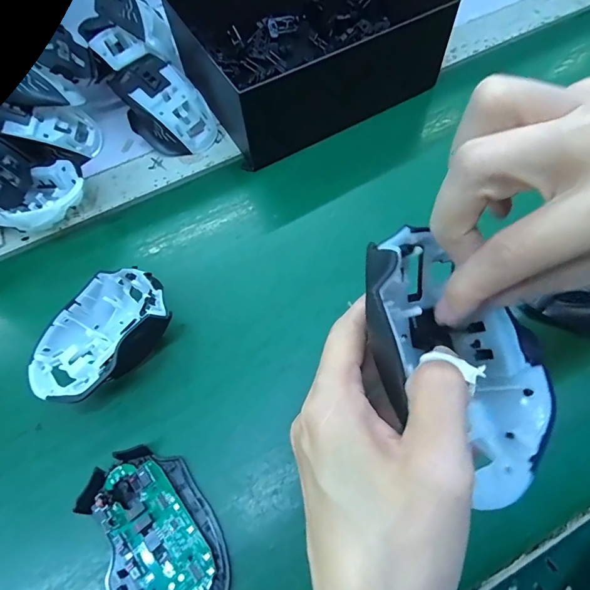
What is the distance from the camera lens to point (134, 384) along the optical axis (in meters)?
0.31

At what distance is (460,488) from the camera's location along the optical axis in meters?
0.12

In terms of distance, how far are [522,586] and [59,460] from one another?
1.055ft

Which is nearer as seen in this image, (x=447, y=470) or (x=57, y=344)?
(x=447, y=470)

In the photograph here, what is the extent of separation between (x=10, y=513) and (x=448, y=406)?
30.9 centimetres

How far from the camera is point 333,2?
451 mm

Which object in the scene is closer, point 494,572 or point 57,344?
point 494,572

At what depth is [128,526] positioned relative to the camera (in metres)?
0.26

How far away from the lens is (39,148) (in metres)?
0.37

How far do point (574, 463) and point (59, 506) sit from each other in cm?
36.3

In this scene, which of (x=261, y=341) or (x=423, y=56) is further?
(x=423, y=56)

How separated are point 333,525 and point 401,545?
2.5 centimetres

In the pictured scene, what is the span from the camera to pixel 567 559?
249 mm

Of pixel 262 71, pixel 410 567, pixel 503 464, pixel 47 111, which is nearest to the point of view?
pixel 410 567

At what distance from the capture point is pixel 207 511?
0.27m

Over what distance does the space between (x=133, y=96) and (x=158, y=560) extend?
38.7cm

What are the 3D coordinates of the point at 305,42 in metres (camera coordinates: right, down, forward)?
(0.013, -0.299, 0.464)

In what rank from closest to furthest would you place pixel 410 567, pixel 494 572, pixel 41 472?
pixel 410 567
pixel 494 572
pixel 41 472

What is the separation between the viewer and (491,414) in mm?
175

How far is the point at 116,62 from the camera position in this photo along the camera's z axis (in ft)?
1.27

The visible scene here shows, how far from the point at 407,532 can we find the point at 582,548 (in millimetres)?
218

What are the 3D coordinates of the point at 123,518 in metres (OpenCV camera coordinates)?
(-0.113, 0.147, 0.258)

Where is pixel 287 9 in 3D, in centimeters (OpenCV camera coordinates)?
(-0.9, -32.8, 45.1)
